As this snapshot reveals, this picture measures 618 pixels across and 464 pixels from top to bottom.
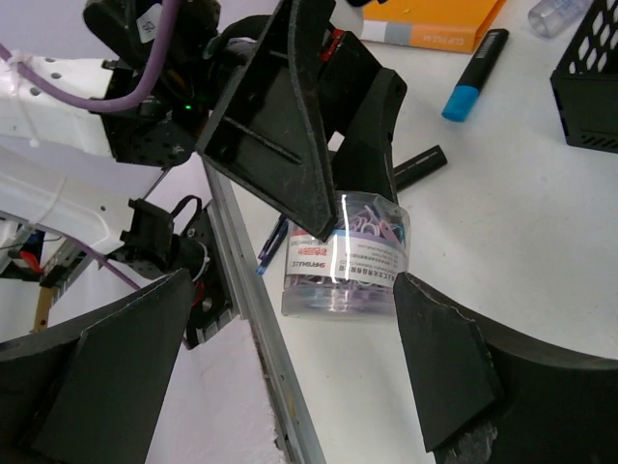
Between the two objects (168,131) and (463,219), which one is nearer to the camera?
(168,131)

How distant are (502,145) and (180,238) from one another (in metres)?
0.423

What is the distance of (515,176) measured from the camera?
334 mm

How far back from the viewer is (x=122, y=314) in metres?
0.096

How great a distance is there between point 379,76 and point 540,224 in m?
0.187

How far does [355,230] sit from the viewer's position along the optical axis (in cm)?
16.1

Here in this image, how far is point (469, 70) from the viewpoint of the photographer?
385mm

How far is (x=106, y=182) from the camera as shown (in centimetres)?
77.2

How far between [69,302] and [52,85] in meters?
0.795

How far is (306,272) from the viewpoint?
0.166 meters

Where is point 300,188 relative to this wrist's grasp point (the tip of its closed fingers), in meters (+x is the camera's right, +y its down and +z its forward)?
(0.002, -0.039, 0.020)

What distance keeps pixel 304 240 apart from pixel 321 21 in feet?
0.346

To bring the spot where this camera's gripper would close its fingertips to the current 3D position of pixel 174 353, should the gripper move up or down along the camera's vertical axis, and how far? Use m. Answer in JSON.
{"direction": "down", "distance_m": 0.023}

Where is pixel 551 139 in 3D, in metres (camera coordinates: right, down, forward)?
(0.210, -0.085, 0.324)

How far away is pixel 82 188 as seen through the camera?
43.1 centimetres

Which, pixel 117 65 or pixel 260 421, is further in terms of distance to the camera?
pixel 260 421

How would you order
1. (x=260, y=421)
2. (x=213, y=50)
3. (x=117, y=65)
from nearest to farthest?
(x=213, y=50) → (x=117, y=65) → (x=260, y=421)

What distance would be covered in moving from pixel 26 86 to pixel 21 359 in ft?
0.957

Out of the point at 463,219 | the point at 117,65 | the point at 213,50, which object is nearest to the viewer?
the point at 213,50

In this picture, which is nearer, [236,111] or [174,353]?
[174,353]

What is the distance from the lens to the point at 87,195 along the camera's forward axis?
43.2 centimetres

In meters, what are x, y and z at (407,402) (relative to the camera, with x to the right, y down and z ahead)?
(0.084, 0.141, 0.322)

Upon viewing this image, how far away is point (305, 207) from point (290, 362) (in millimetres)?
297

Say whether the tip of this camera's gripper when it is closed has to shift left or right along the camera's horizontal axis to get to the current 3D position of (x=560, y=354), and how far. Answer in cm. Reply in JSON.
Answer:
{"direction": "right", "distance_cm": 5.4}

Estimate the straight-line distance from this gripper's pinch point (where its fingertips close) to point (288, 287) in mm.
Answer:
26

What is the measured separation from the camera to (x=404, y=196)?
1.316 ft

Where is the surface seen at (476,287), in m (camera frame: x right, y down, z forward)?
(0.142, 0.042, 0.321)
